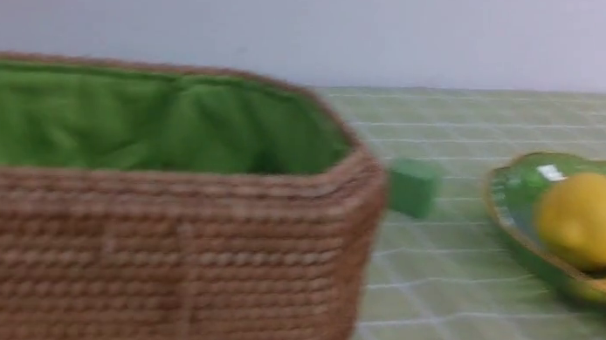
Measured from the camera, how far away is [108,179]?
29.2cm

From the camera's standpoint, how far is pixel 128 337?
315 millimetres

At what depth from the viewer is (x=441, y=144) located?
774 millimetres

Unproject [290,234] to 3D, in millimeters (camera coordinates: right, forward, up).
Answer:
(-5, 324, -26)

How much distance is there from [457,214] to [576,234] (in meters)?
0.11

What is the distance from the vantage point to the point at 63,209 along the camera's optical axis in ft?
0.93

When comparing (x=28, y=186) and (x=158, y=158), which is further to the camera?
(x=158, y=158)

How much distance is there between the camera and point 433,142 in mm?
771

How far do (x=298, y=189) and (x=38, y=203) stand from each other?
0.11 meters

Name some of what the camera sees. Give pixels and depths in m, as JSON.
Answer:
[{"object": "basket", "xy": [64, 282], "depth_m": 0.293}]

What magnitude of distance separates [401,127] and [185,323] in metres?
0.51

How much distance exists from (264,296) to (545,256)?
0.24 metres

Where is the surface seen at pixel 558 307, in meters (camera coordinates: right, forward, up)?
(0.161, 0.520, -0.088)

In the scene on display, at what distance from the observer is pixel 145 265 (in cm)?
30.2

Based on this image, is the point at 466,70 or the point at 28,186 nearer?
the point at 28,186

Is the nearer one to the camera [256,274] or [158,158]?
[256,274]

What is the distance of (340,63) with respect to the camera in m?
0.88

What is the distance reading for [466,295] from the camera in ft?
1.69
